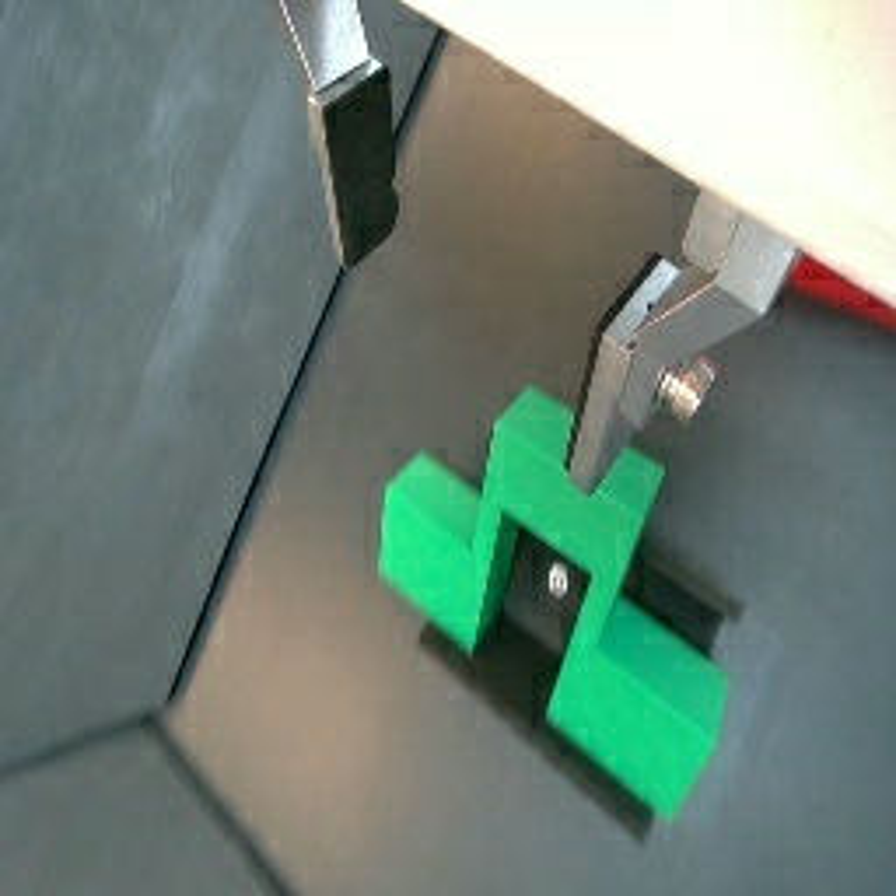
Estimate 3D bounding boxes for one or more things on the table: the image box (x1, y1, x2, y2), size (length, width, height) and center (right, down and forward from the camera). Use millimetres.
- green plastic block: [378, 388, 728, 819], [159, 95, 93], [46, 41, 247] mm

